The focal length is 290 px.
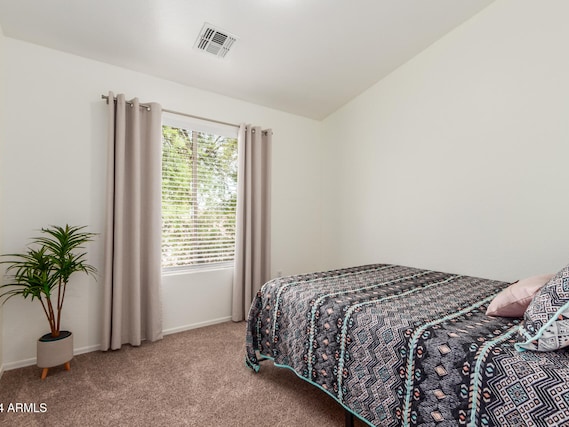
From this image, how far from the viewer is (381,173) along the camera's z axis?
3.11m

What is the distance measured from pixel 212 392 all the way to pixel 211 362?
43 cm

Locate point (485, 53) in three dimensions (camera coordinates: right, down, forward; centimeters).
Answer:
(157, -125, 219)

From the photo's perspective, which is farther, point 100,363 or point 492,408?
point 100,363

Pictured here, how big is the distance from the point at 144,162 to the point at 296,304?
2.03m

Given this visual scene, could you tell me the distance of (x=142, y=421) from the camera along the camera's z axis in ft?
5.53

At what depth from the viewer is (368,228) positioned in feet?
10.7

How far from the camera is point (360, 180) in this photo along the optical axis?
3377 millimetres

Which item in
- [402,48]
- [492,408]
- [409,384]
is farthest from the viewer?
[402,48]

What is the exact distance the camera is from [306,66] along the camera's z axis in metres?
2.84

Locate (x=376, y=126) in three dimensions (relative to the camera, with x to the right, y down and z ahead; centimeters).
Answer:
(103, -97, 318)

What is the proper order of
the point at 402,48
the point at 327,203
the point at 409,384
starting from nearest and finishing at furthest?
the point at 409,384 → the point at 402,48 → the point at 327,203

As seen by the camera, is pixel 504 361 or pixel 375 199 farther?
pixel 375 199

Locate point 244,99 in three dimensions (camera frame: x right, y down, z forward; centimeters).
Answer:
(-46, -135, 345)

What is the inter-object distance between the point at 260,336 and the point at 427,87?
102 inches

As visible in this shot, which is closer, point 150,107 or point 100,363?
point 100,363

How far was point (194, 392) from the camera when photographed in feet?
6.40

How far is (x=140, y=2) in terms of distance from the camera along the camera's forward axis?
206cm

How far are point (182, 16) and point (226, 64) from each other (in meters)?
0.63

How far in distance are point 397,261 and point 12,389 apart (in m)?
3.19

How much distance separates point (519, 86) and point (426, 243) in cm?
139

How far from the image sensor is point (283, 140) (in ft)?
12.3

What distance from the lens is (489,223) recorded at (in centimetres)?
216
